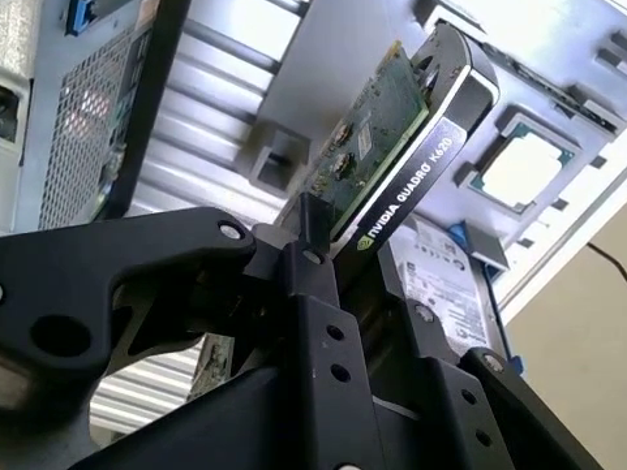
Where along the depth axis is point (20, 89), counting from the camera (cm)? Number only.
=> 17.1
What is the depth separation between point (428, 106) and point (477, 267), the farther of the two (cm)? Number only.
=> 24.1
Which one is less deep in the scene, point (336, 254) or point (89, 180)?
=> point (336, 254)
